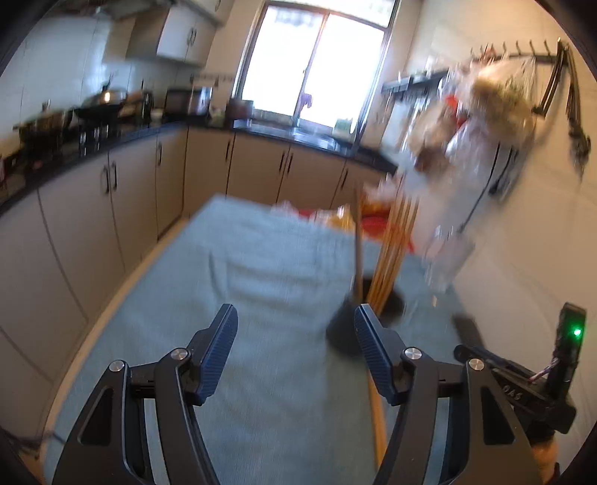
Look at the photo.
Q1. Tell me how far it is between point 449,316 and point 347,389. I need it in centimeters. Number only.
A1. 34.7

Q2. From the camera, how far is the black utensil holder? I need it in centimeters. Number only. If it isn't there, say not visible.
A2. 29.0

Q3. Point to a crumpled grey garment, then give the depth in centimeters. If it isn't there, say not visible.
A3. not visible

Q4. Straight-line distance, point 250,186 to point 239,322? I need it in centimeters. Number only.
A4. 135.2

